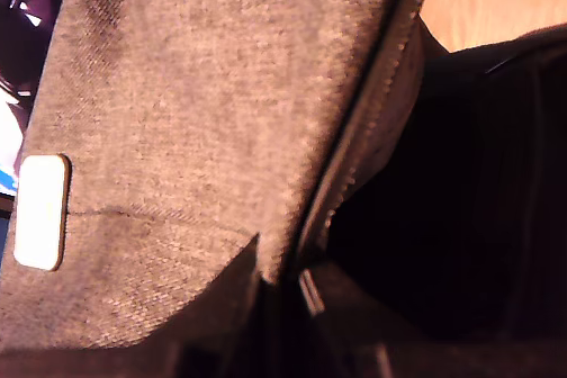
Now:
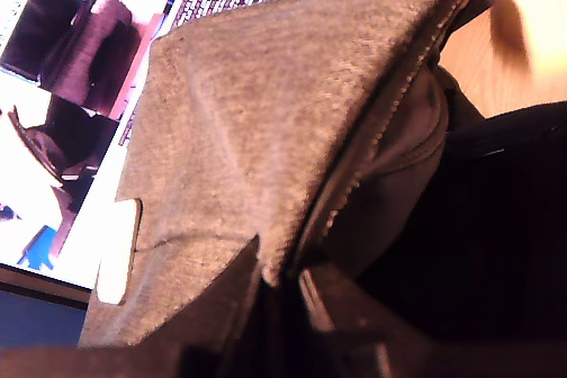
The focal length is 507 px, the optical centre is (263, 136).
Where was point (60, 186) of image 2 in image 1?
[16, 102]
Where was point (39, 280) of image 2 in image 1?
[4, 199]
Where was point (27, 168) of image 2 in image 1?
out of view
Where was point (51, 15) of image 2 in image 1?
out of view
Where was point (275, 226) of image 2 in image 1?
moved
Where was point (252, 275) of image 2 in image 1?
on the gripper
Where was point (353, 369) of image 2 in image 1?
on the gripper
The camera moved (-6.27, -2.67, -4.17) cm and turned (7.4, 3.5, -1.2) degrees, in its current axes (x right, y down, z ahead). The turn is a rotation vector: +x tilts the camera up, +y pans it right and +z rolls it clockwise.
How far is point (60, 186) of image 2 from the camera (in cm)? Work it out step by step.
In image 1: (16, 102)
Lens distortion: small
With the camera's turn undone = (16, 102) rotated by (-7.4, -3.5, 1.2) degrees = (-23, 162)
Parallax in x = -23 - 60 = -83 px
Pixels from centre = -23 - 263 = -286 px
Depth = (focal length · move right - pixels from centre · move ahead) / parallax = (507 · (-6.27) - (-286) · (-4.17)) / (-83) = (-3178.89 - 1192.62) / (-83) = -4371.51 / (-83) = 52.7 cm
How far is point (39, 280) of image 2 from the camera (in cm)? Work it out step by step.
In image 1: (4, 199)
Lens distortion: small
With the camera's turn undone = (4, 199) rotated by (-7.4, -3.5, 1.2) degrees = (-46, 264)
Parallax in x = -46 - 39 = -85 px
Pixels from centre = -46 - 263 = -309 px
Depth = (focal length · move right - pixels from centre · move ahead) / parallax = (507 · (-6.27) - (-309) · (-4.17)) / (-85) = (-3178.89 - 1288.53) / (-85) = -4467.42 / (-85) = 52.6 cm
